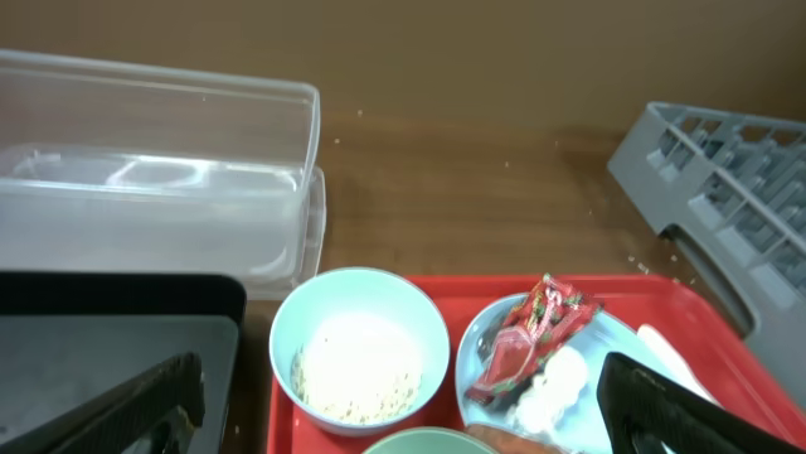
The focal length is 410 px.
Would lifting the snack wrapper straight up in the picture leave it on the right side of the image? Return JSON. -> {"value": "yes"}
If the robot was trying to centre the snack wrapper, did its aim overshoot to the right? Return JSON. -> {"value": "no"}
